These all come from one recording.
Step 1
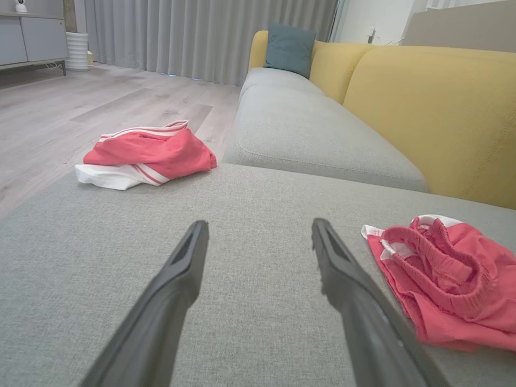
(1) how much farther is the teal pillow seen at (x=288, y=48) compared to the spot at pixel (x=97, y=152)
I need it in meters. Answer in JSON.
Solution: {"value_m": 2.18}
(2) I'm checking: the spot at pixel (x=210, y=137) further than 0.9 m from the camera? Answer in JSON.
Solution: {"value": true}
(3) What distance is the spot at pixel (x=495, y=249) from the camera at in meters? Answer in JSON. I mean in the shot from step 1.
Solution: {"value_m": 0.24}
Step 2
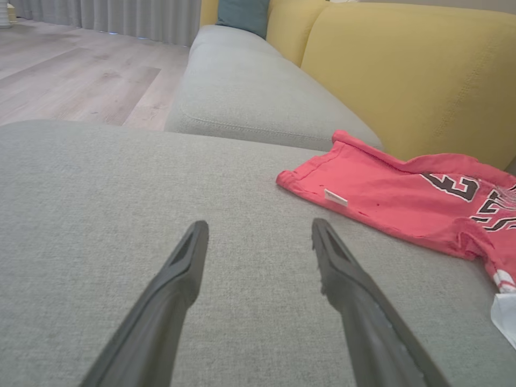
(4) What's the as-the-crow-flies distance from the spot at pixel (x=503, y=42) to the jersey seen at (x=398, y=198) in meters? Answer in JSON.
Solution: {"value_m": 0.50}
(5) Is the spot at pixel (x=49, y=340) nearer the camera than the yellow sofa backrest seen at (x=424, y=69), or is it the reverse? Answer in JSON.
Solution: {"value": "spot at pixel (x=49, y=340)"}
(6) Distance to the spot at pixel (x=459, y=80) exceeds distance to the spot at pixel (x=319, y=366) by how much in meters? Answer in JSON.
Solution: {"value_m": 0.41}
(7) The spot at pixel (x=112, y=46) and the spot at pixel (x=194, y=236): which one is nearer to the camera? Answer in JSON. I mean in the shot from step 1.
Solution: {"value": "spot at pixel (x=194, y=236)"}
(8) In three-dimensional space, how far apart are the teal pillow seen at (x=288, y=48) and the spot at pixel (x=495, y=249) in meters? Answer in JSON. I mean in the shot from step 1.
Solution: {"value_m": 2.71}
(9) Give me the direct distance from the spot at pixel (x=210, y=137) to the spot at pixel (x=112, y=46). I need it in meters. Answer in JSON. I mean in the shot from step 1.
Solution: {"value_m": 2.78}
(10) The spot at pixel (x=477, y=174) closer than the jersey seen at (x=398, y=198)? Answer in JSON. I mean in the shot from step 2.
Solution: {"value": false}
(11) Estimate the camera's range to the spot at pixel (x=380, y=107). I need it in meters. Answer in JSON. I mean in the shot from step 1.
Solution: {"value_m": 1.14}
